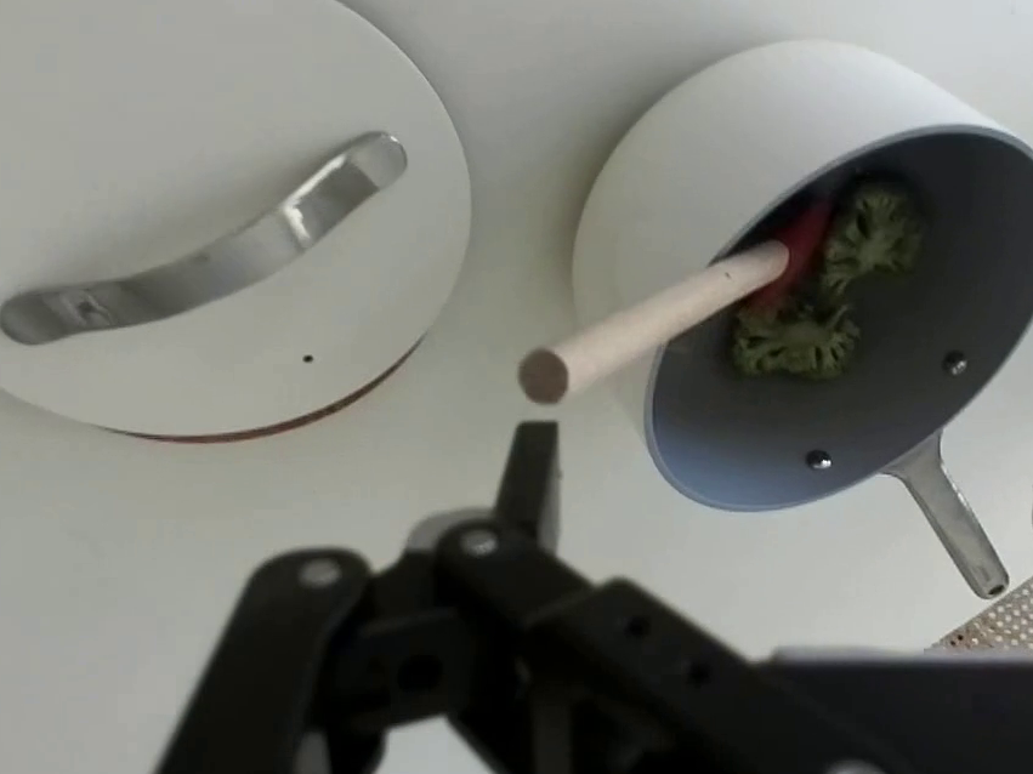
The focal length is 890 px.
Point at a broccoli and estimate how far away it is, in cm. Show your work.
Position in the image: (879, 225)
Edges: (851, 192), (878, 269)
Span in pixels = sqrt((878 - 851)**2 + (269 - 192)**2) = 82 px
True span ~ 4.3 cm
Depth = focal length * true span / span in pixels = 890 * 4.3 / 82 = 46.7 cm
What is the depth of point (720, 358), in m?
0.496
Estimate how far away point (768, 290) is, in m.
0.440
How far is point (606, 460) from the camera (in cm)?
54.5
